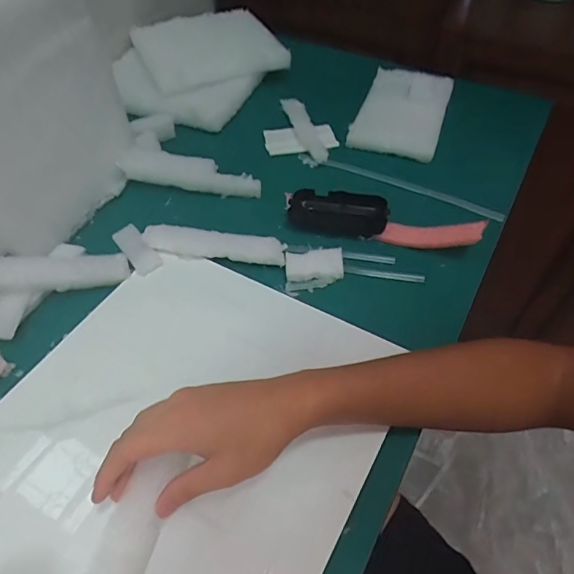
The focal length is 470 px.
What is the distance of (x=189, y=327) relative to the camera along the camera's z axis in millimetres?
449

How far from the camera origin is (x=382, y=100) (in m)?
0.71

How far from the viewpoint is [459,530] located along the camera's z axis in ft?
3.58

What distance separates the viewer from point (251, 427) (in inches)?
12.71

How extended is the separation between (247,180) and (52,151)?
0.21 metres

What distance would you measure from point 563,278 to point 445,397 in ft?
2.46

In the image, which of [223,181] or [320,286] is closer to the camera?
[320,286]

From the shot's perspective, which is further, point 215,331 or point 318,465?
point 215,331

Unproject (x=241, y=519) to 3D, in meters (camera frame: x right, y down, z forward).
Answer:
(-0.033, 0.171, 0.344)

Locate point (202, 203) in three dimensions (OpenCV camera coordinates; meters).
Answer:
(-0.103, -0.102, 0.577)

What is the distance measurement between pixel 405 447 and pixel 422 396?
54 mm

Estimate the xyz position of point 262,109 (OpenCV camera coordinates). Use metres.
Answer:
(-0.037, -0.267, 0.709)

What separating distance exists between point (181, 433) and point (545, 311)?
3.088 ft

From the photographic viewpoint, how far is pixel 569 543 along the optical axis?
1026 millimetres

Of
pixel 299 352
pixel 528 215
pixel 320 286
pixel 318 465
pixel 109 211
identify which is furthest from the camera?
pixel 528 215

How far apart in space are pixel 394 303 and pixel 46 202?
389 mm

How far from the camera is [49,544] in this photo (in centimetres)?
33.7

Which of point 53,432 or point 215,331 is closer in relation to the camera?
point 53,432

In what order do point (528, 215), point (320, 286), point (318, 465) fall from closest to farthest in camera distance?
point (318, 465) < point (320, 286) < point (528, 215)

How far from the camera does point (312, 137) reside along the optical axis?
2.135ft

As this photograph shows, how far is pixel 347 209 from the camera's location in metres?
0.56

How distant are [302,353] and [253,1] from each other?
77.6cm

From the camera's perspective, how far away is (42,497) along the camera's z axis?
1.171 feet
